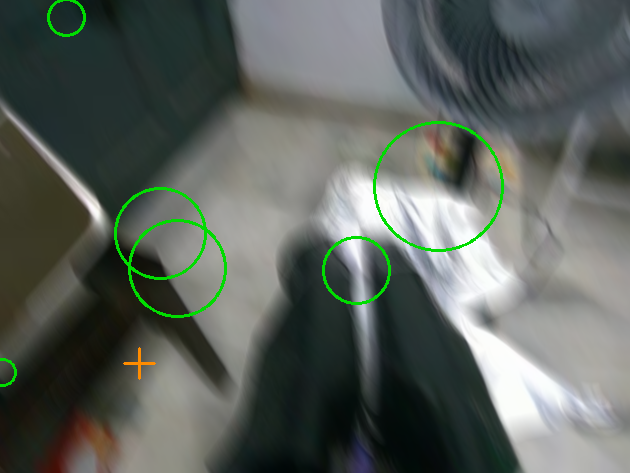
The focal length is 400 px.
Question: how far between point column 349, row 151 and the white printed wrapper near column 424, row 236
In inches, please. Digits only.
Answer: 45

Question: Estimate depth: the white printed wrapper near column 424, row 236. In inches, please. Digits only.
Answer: 4

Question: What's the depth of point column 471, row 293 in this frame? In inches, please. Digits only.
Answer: 4

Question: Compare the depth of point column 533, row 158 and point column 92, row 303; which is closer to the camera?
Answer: point column 92, row 303

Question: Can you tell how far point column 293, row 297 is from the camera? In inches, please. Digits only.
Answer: 3

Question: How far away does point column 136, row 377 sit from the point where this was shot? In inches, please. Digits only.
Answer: 33

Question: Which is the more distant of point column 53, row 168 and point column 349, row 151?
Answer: point column 349, row 151

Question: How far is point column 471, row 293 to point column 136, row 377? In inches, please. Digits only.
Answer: 35

